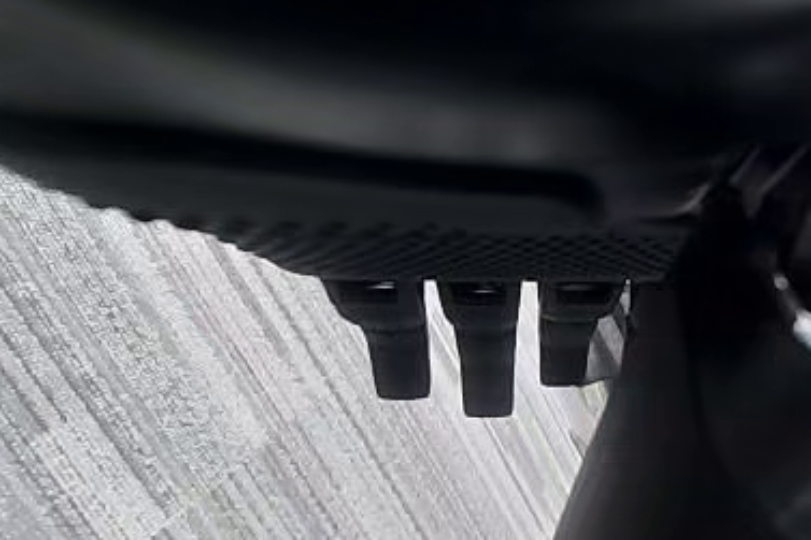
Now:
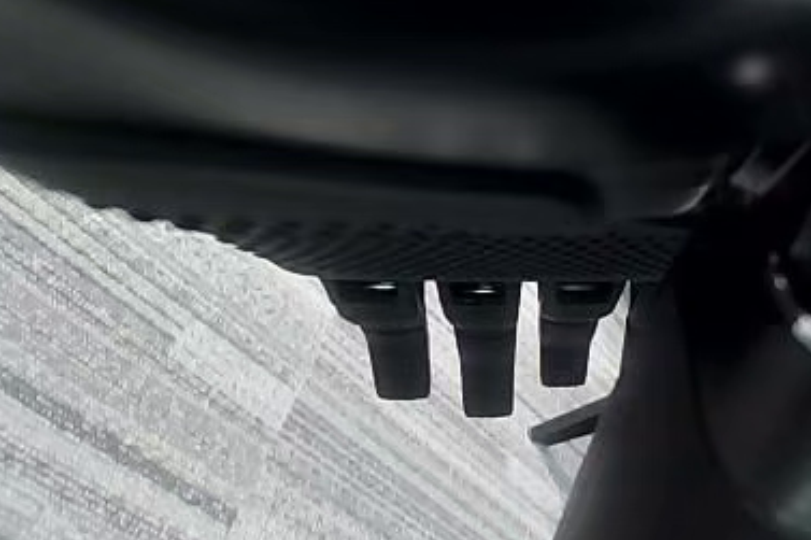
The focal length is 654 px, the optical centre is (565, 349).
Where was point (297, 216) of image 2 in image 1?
on the gripper
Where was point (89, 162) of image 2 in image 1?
on the gripper
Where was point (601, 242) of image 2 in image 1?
on the gripper
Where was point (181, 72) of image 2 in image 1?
on the gripper
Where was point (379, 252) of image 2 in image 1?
on the gripper
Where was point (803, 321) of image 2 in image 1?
on the gripper
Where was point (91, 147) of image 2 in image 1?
on the gripper
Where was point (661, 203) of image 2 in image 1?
on the gripper
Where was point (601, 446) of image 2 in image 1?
on the gripper
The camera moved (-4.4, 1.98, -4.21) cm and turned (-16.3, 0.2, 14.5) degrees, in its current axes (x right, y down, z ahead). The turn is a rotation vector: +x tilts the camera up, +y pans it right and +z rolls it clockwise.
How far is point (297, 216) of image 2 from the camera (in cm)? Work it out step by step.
Match in image 1: it moves with the camera, so can't triangulate
Estimated depth ≈ 6.5 cm
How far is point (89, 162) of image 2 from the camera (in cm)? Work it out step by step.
Match in image 1: it moves with the camera, so can't triangulate
Estimated depth ≈ 5.5 cm
